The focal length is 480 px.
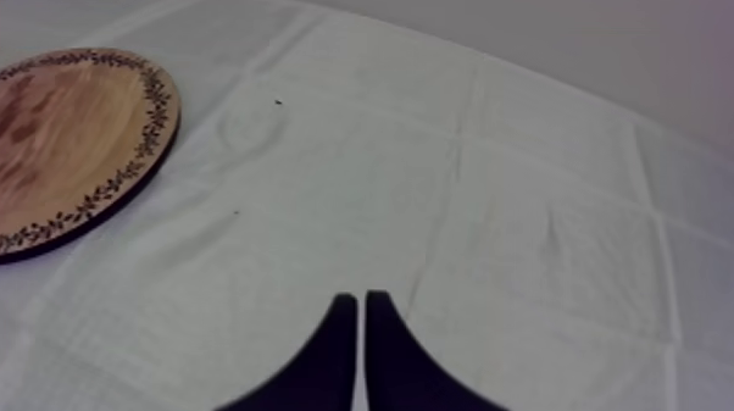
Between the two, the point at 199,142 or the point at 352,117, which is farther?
the point at 352,117

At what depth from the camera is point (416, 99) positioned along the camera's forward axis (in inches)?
18.58

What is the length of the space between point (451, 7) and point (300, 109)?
264mm

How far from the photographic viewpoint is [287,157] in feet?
1.249

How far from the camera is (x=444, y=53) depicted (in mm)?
555

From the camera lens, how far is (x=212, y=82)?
433mm

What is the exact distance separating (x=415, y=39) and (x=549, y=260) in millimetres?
336

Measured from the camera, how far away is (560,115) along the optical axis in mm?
514

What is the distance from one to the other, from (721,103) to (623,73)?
166mm

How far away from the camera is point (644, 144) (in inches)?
20.24

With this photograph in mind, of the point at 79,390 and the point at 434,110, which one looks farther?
the point at 434,110

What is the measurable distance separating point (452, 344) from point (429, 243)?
0.083 meters

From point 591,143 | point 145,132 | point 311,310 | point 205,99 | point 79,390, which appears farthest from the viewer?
point 591,143

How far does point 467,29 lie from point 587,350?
1.385 feet

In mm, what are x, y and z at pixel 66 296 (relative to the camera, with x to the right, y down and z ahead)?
(-190, 58, 252)

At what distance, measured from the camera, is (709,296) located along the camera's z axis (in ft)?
1.185

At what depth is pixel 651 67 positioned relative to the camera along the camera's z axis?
52.9cm

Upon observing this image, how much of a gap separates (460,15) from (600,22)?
18.2cm

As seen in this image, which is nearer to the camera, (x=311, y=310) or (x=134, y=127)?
(x=311, y=310)

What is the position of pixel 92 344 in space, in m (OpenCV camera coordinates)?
(-0.162, 0.082, 0.237)

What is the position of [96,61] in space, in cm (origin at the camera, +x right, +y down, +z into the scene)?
(-27.6, -14.5, 41.1)

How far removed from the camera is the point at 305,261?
31.5 cm

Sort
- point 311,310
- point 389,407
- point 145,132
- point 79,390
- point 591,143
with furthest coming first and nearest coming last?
1. point 591,143
2. point 145,132
3. point 311,310
4. point 79,390
5. point 389,407
